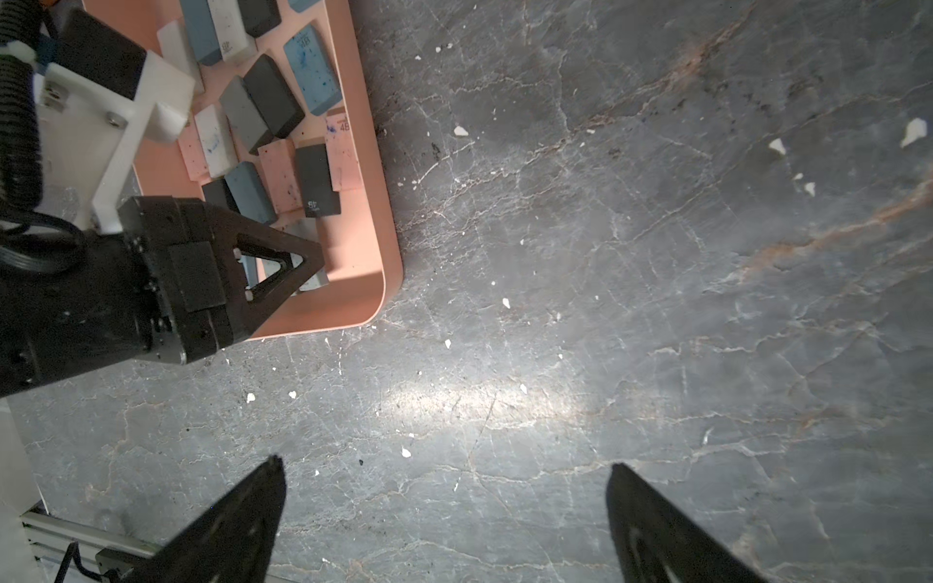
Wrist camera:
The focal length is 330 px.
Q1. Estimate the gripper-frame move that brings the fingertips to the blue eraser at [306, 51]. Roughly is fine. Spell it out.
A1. ninety-eight millimetres left, one hundred twenty-five millimetres up and two hundred millimetres forward

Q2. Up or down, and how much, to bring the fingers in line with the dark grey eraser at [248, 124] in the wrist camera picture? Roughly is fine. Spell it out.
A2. eighty-three millimetres up

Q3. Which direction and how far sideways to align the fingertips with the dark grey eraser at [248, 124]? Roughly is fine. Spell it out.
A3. one hundred forty-nine millimetres left

